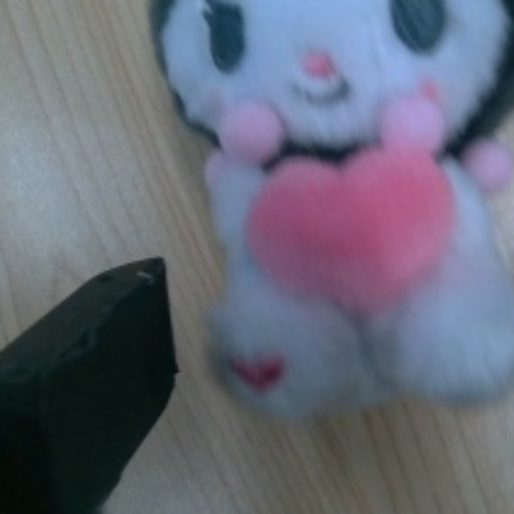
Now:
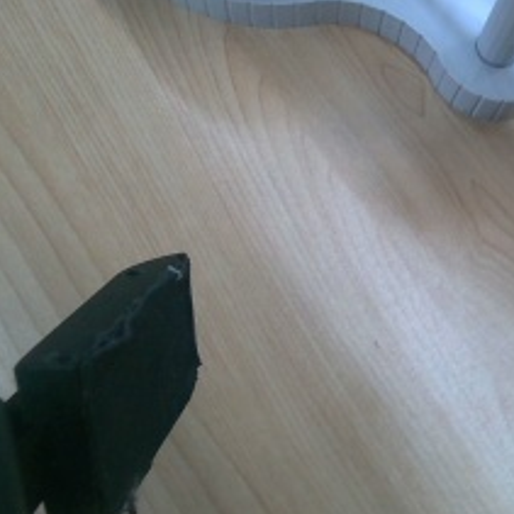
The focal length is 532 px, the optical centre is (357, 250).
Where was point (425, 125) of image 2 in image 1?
out of view
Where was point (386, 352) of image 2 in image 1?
out of view
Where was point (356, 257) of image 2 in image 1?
out of view
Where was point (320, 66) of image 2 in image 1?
out of view
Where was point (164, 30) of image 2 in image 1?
out of view
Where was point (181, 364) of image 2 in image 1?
on the gripper
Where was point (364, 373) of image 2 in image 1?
out of view
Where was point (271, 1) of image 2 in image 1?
out of view
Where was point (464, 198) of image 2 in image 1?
out of view
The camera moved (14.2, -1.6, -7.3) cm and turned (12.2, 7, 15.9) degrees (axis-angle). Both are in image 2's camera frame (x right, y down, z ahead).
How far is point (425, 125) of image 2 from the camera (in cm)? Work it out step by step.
Same point in image 1: out of view, so can't triangulate
Estimated depth ≈ 23.9 cm
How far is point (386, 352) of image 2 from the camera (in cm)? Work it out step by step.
Same point in image 1: out of view, so can't triangulate
Estimated depth ≈ 21.1 cm
